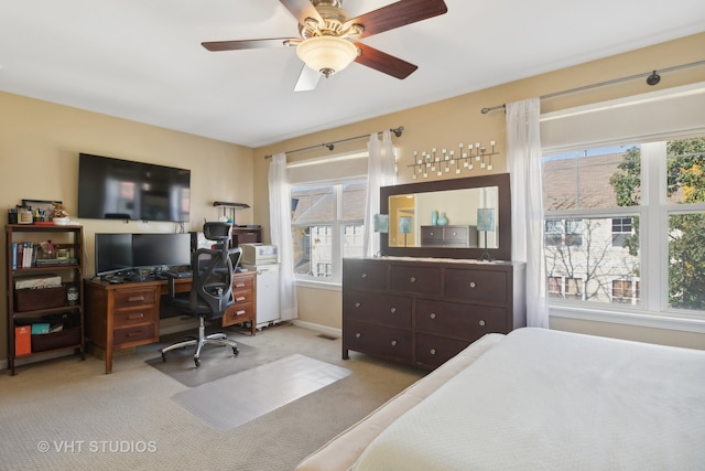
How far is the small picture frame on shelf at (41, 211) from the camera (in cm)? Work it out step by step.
Edge pixels: (20, 201), (62, 203)
Real size: about 40.9 cm
Size in the image = sqrt((62 - 20)^2 + (203 - 201)^2) = 42 px
Focal length: about 360 px
Depth = focal length * real size / size in the image = 360 * 40.9 / 42 = 350.6 cm
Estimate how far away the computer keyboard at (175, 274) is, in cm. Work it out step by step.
Edge pixels: (162, 273), (192, 275)
Real size: about 32.7 cm
Size in the image = sqrt((192 - 162)^2 + (275 - 273)^2) = 30 px
Depth = focal length * real size / size in the image = 360 * 32.7 / 30 = 392.4 cm
